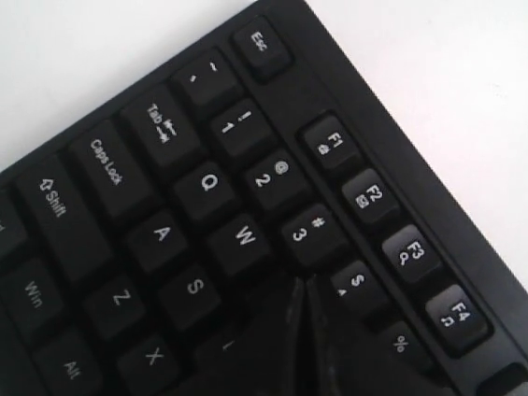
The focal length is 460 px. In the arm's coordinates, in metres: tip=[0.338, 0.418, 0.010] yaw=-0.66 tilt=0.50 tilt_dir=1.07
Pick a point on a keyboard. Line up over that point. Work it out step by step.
Keyboard: at (249, 168)
Spot straight below the gripper: (305, 331)
Gap right in the picture: about -0.018 m
Gap up in the picture: about 0.046 m
Picture right, in the arm's axes = (cos(yaw), sin(yaw)) = (cos(-0.66), sin(-0.66)) = (0.790, -0.613)
Picture up, in the arm's axes = (-sin(yaw), cos(yaw)) = (0.613, 0.790)
Move = gap right * picture right + gap up * picture up = -0.018 * (0.790, -0.613) + 0.046 * (0.613, 0.790) = (0.014, 0.047) m
Goal = tip + move = (0.338, 0.418) + (0.014, 0.047) = (0.352, 0.465) m
Length of the move = sqrt(0.014^2 + 0.047^2) = 0.049 m
Lined up before moving (within 0.02 m)? 0.049 >= 0.02, so no
